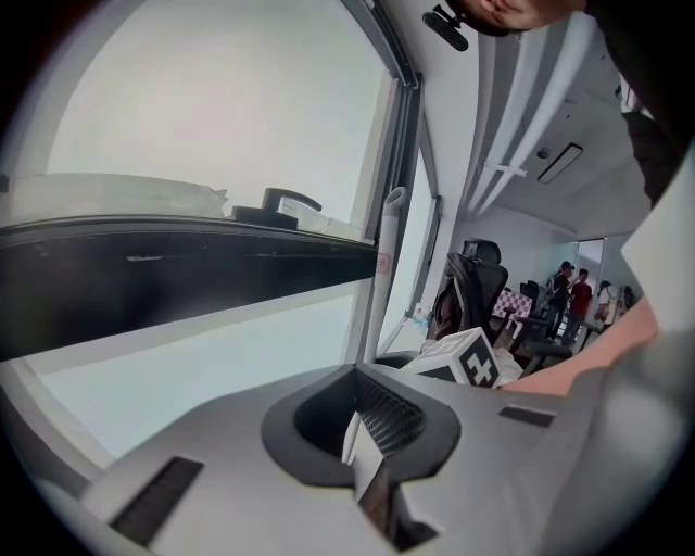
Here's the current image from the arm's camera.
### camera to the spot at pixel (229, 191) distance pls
Approximately 195 mm.

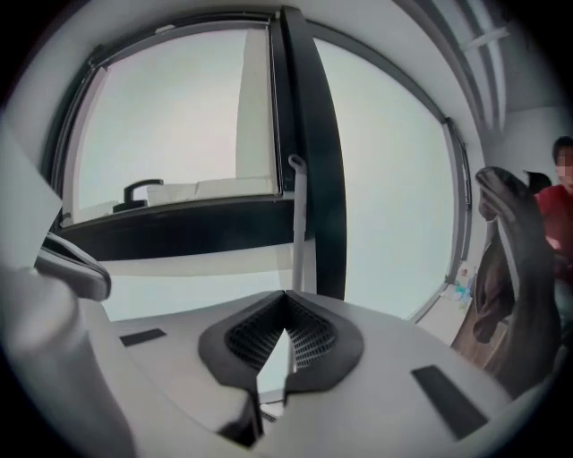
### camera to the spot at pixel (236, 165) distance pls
Approximately 306 mm.

